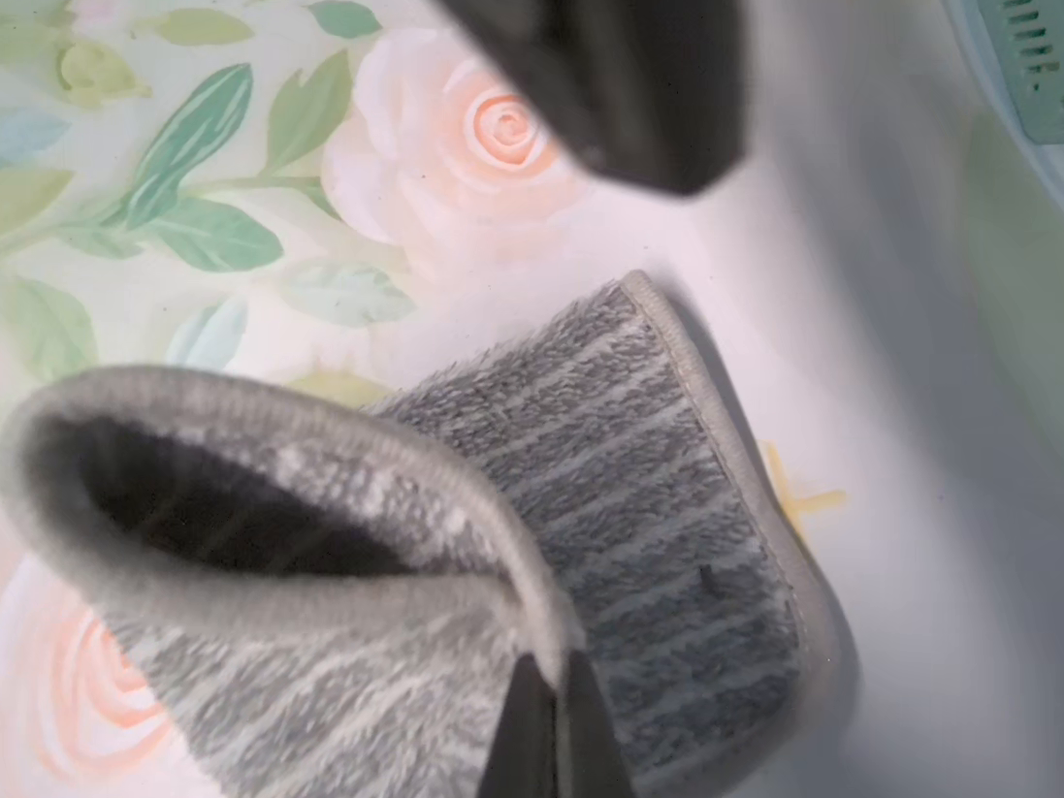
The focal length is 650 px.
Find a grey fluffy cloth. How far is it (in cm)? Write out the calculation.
Position in the image: (589, 520)
Opposite edges: (120, 642), (785, 524)
Size in pixels = √((785 − 120)² + (642 − 524)²) = 675 px
True size ≈ 16.9 cm
Depth = focal length × true size / size in pixels = 650 × 16.9 / 675 = 16.3 cm
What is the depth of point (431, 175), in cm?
21.2
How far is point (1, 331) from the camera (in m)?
0.20
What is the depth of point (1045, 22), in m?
0.20
